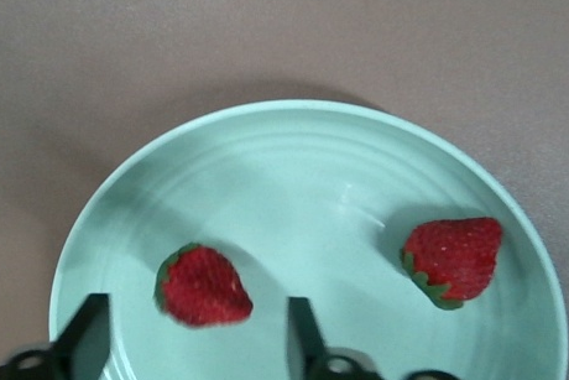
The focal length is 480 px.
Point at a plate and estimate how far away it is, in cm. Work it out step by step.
Position in the image: (311, 192)
Opposite edges: (55, 275), (553, 271)
Size in pixels = sqrt((553 - 55)^2 + (275 - 271)^2) = 498 px
Actual size: about 18.7 cm
Distance from the camera = focal length * actual size / size in pixels = 480 * 18.7 / 498 = 18.0 cm
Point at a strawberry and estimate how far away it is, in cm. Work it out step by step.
Position in the image: (448, 255)
Opposite edges: (404, 267), (495, 260)
Size in pixels = sqrt((495 - 404)^2 + (267 - 260)^2) = 91 px
Actual size: about 3.2 cm
Distance from the camera = focal length * actual size / size in pixels = 480 * 3.2 / 91 = 16.9 cm
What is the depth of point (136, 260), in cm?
20.5
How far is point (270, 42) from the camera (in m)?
0.192
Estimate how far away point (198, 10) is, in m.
0.194
